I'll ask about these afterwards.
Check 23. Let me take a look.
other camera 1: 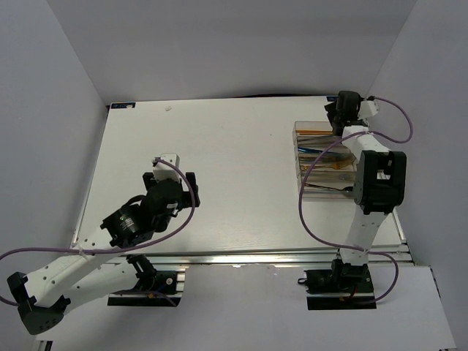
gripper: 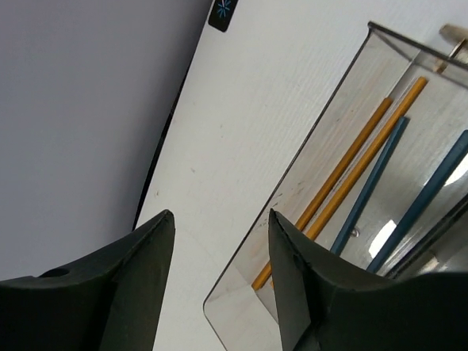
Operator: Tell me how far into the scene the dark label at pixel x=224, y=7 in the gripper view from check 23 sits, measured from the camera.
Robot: Approximately 307 millimeters
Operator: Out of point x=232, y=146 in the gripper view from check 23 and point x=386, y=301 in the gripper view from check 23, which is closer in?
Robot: Point x=386, y=301 in the gripper view from check 23
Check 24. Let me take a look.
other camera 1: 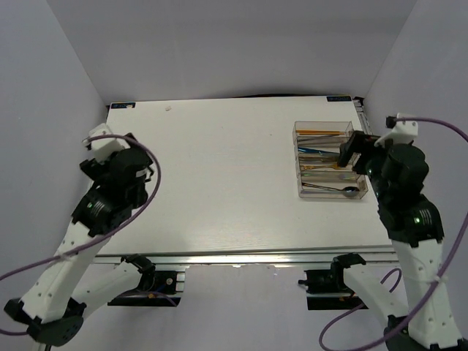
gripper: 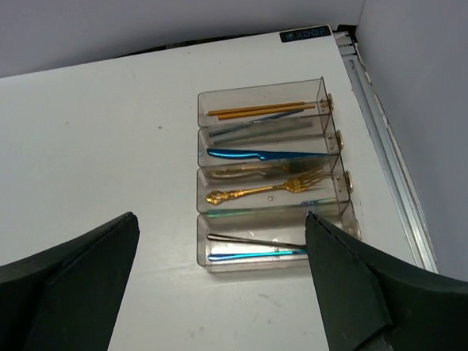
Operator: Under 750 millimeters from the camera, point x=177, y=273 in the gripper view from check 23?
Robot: Yep
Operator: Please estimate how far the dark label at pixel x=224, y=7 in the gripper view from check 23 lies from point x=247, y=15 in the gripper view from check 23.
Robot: Approximately 36 millimeters
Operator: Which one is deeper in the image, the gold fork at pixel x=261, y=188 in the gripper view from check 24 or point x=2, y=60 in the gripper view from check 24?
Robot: Point x=2, y=60 in the gripper view from check 24
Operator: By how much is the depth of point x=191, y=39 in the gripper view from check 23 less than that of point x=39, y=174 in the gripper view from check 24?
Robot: 249 millimeters
